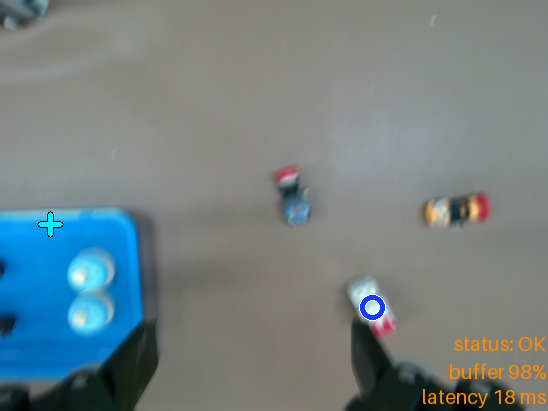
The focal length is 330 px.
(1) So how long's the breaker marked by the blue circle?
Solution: approximately 84 mm
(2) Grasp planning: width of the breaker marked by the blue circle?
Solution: approximately 37 mm
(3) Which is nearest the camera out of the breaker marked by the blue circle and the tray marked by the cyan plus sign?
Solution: the breaker
